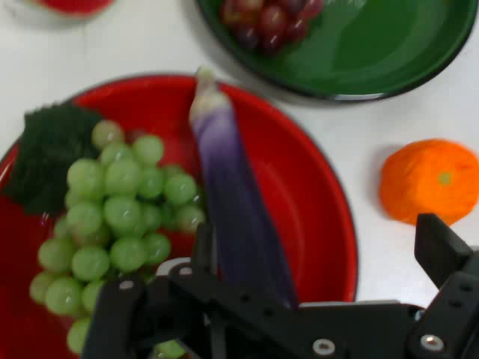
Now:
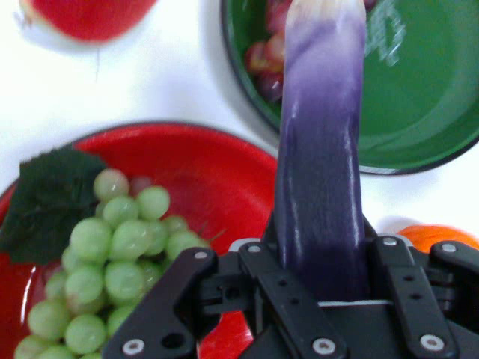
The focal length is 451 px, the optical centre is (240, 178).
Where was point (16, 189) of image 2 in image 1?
[22, 142]
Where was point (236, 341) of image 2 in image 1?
hidden
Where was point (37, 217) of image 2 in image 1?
[43, 169]
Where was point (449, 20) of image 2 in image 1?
out of view
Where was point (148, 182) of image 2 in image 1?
[143, 132]
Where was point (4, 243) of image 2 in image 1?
[15, 195]
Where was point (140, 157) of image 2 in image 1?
[133, 110]
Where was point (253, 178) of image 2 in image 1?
[241, 118]
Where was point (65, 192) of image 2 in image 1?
[66, 145]
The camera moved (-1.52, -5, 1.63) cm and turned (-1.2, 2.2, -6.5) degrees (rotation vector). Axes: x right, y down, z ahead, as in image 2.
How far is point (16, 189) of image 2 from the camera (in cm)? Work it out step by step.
Same point in image 1: (22, 142)
Lens distortion: small
Corrected for the turn = (22, 142) rotated by (1.2, -2.2, 6.5) degrees = (6, 106)
Shift in y = 106 - 189 = -83 px
Pixels from centre = 106 - 178 = -72 px
Depth = (focal length × move down - pixels from centre × move ahead) / shift = (451 × (-5) - (-72) × 1.63) / (-83) = (-2255 - (-117.36)) / (-83) = -2137.64 / (-83) = 25.8 cm
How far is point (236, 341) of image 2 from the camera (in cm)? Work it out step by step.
Same point in image 1: hidden, so can't triangulate
Depth ≈ 31.2 cm
